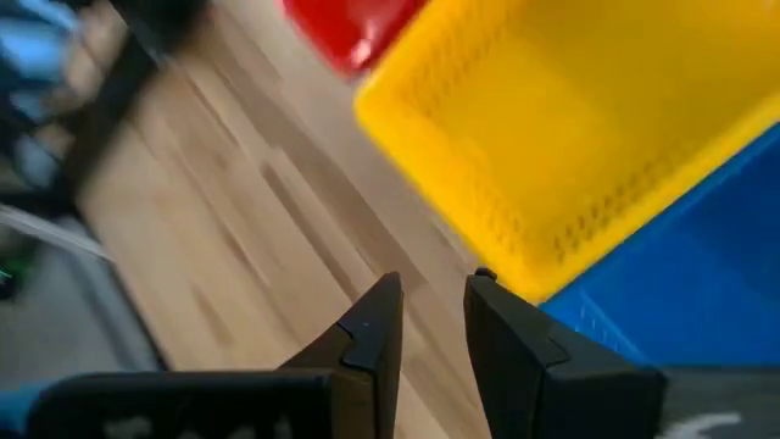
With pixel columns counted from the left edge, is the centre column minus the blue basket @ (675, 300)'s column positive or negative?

negative

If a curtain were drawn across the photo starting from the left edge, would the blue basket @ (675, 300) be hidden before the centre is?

no

